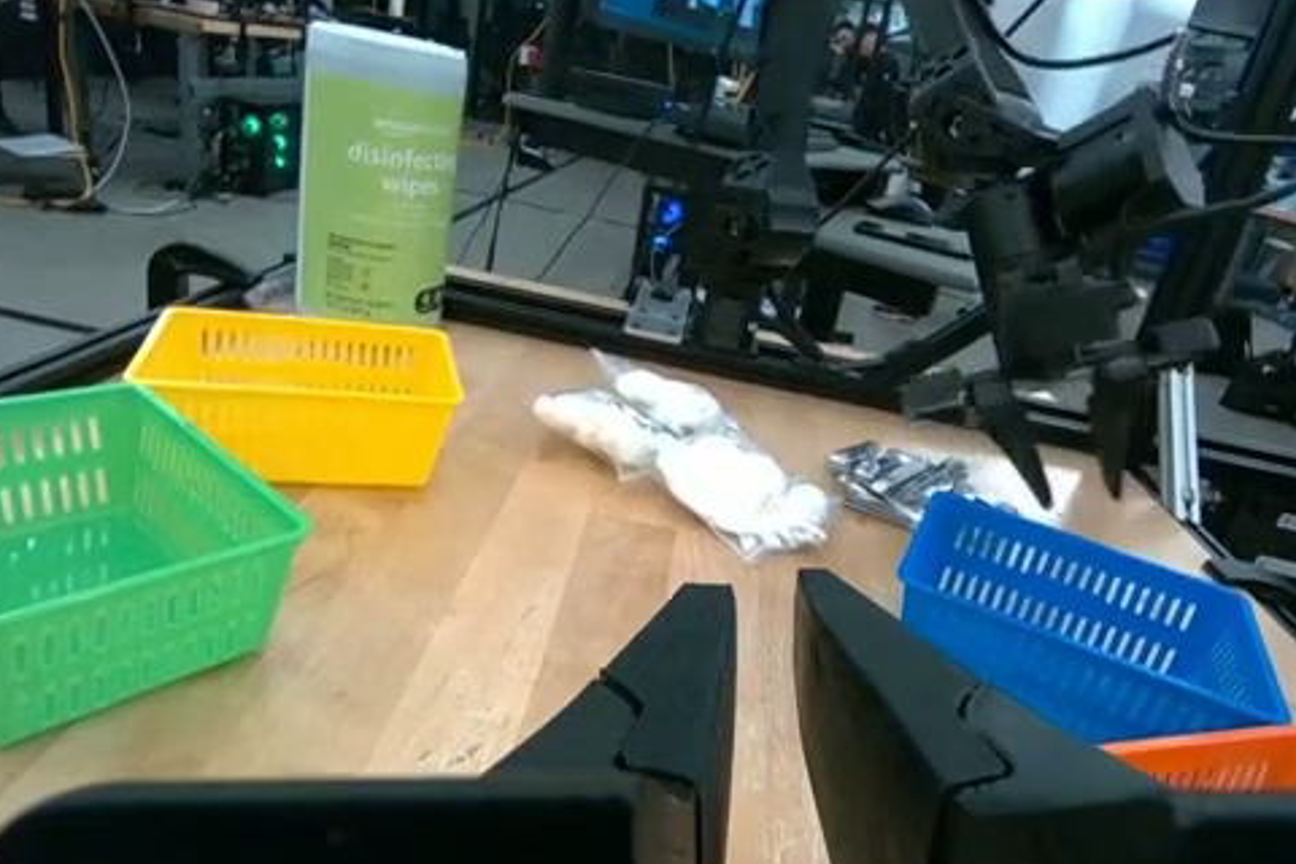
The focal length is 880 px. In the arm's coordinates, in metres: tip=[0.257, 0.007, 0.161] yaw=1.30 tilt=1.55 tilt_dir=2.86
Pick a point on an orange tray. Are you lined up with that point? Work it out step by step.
Orange tray: pixel (1262, 760)
Where the gripper would land if it went straight down: below the picture
Gap right in the picture ≈ 0.230 m
Gap up in the picture ≈ 0.159 m
Picture right, in the arm's axes = (cos(yaw), sin(yaw)) = (cos(1.30), sin(1.30)) = (0.267, 0.964)
Picture up, in the arm's axes = (-sin(yaw), cos(yaw)) = (-0.964, 0.267)
Move = gap right · picture right + gap up · picture up = 0.230 · (0.267, 0.964) + 0.159 · (-0.964, 0.267) = (-0.092, 0.264) m
New position = tip + move = (0.257, 0.007) + (-0.092, 0.264) = (0.165, 0.271) m
Length of the move = √((-0.092)² + 0.264²) = 0.280 m
Lined up (within 0.02 m)? 0.280 ≥ 0.02, so no
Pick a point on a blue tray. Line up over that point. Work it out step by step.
Blue tray: pixel (1084, 649)
Where the gripper would land if it went straight down: below the picture
Gap right in the picture ≈ 0.175 m
Gap up in the picture ≈ 0.200 m
Picture right, in the arm's axes = (cos(yaw), sin(yaw)) = (cos(1.30), sin(1.30)) = (0.267, 0.964)
Picture up, in the arm's axes = (-sin(yaw), cos(yaw)) = (-0.964, 0.267)
Move = gap right · picture right + gap up · picture up = 0.175 · (0.267, 0.964) + 0.200 · (-0.964, 0.267) = (-0.146, 0.222) m
New position = tip + move = (0.257, 0.007) + (-0.146, 0.222) = (0.111, 0.229) m
Length of the move = √((-0.146)² + 0.222²) = 0.266 m
Already lined up (within 0.02 m)? 0.266 ≥ 0.02, so no
